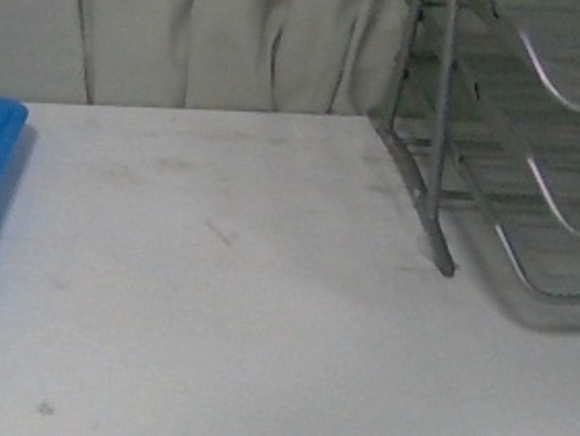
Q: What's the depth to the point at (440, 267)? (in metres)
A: 0.61 m.
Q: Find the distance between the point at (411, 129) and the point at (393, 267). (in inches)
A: I'd say 8 in.
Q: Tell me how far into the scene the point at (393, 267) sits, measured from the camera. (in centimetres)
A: It's about 61 cm away.
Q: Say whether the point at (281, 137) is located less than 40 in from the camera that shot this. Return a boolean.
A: True
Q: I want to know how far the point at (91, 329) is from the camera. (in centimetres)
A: It's roughly 51 cm from the lens.
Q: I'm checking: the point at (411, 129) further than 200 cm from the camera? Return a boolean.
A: False
